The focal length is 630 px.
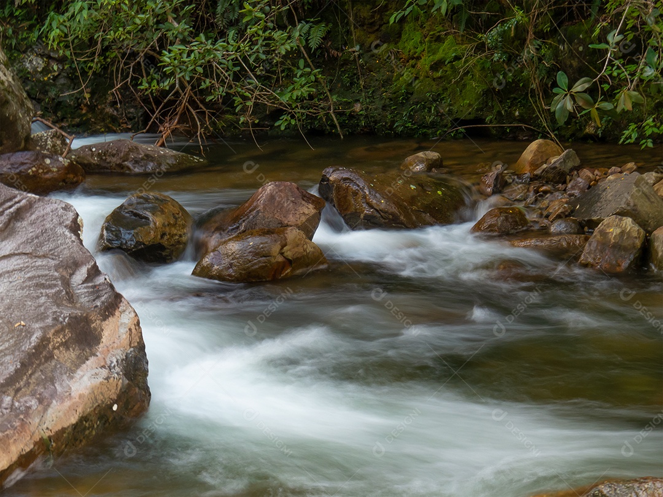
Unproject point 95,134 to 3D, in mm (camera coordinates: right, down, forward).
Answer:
(-4009, -1945, 10750)

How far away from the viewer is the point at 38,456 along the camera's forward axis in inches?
104

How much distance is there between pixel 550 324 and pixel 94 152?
6.10 m

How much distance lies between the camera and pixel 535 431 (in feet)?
10.3

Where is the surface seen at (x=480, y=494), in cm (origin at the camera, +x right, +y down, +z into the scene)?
(63, 104, 267)

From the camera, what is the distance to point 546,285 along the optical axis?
501 cm

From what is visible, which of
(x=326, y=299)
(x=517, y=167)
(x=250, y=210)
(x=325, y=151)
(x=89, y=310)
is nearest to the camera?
(x=89, y=310)

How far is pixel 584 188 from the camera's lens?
6680 millimetres

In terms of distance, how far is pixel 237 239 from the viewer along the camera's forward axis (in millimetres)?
5133

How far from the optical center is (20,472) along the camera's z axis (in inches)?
102

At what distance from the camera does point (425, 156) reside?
7691 mm

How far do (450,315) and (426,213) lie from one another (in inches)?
79.4

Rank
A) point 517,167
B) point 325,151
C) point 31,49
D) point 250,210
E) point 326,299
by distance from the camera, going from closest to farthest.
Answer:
point 326,299 < point 250,210 < point 517,167 < point 325,151 < point 31,49

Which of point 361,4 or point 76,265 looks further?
point 361,4

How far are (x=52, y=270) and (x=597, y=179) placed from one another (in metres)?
5.60

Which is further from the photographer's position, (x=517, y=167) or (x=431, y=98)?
(x=431, y=98)

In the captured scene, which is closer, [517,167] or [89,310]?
[89,310]

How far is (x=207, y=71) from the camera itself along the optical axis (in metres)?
9.50

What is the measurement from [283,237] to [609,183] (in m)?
3.17

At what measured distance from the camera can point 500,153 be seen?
8289 millimetres

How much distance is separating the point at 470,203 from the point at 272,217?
237 cm

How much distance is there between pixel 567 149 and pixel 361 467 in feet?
20.2

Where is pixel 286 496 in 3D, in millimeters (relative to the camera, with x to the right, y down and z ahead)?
(-186, 1023, 2607)
